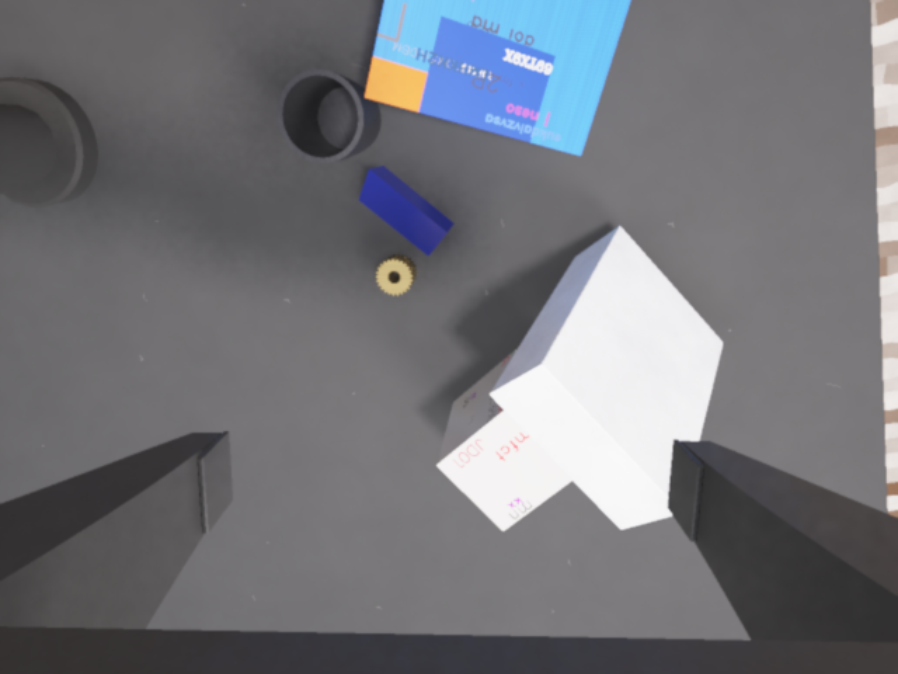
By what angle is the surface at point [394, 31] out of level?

about 30°

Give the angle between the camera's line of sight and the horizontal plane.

about 71°

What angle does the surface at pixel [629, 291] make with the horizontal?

about 62°

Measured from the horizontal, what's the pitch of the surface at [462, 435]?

about 89°

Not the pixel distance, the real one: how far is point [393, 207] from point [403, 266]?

about 0.042m

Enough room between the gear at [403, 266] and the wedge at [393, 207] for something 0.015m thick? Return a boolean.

false

